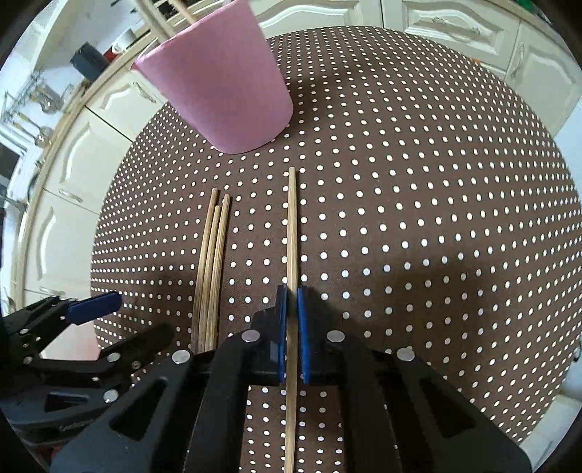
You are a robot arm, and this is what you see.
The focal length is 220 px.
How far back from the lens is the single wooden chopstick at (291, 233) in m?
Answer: ~0.126 metres
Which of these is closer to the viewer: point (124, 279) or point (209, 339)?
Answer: Point (209, 339)
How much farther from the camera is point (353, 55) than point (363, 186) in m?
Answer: ~0.040 metres
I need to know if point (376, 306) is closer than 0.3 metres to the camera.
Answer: Yes
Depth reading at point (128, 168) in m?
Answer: ~0.218 metres
